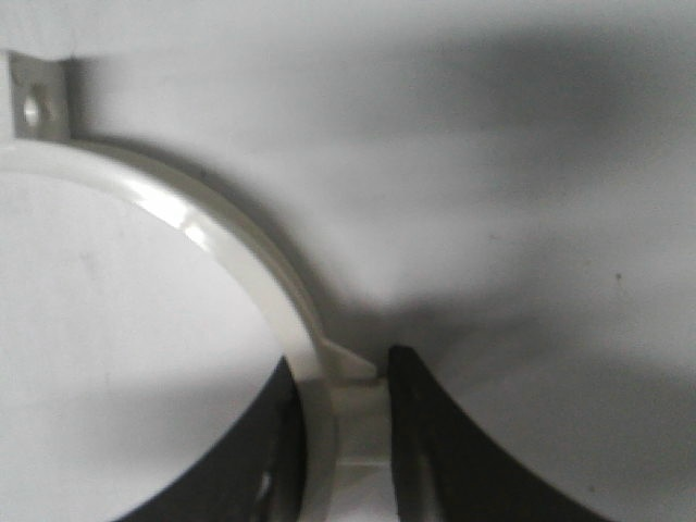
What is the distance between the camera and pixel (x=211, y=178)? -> It's roughly 11.7 centimeters from the lens.
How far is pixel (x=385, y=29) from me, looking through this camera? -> 11.3 centimeters from the camera.
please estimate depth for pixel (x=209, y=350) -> Roughly 12.5 centimeters.
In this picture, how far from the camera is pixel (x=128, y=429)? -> About 12.9 centimeters.
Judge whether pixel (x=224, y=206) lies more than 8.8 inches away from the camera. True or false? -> false
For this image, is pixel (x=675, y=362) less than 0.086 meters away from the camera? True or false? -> false
